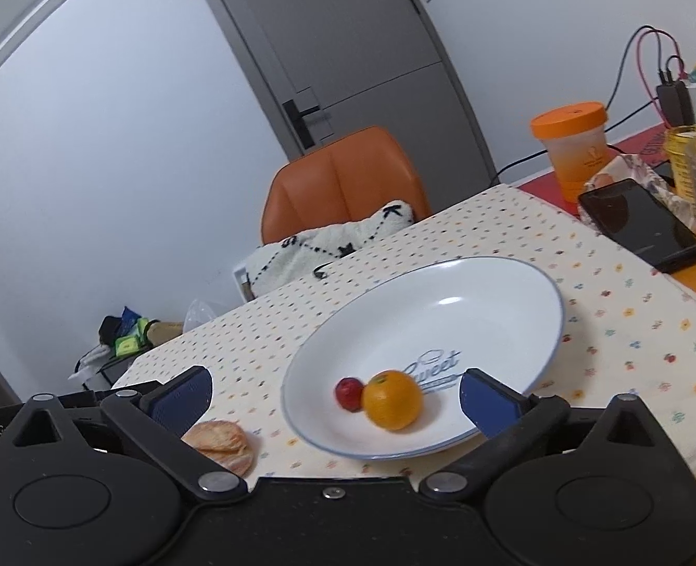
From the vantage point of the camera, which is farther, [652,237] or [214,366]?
[214,366]

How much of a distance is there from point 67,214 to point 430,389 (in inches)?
84.87

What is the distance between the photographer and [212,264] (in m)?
1.855

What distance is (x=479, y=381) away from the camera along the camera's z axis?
113 millimetres

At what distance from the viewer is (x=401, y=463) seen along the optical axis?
0.218 metres

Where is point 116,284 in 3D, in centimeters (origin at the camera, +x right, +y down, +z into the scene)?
(-124.7, 0.9, 184.1)

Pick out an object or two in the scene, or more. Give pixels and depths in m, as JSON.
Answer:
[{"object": "small red fruit", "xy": [349, 392], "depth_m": 0.266}, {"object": "white plate", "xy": [495, 307], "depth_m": 0.288}]

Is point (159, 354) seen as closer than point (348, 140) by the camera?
Yes

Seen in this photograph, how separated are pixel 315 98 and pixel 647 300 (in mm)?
1669

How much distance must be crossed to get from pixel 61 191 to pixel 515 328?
2.208 meters

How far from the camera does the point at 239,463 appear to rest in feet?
0.860

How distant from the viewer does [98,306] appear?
187.6cm

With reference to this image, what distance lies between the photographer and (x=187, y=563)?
1.48 inches

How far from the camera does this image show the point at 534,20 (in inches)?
33.28

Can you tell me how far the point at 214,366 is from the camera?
0.465 meters

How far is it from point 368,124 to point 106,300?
1.669 metres

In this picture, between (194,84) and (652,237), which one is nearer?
(652,237)

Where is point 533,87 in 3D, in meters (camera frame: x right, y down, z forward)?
(0.625, -0.645, 1.072)
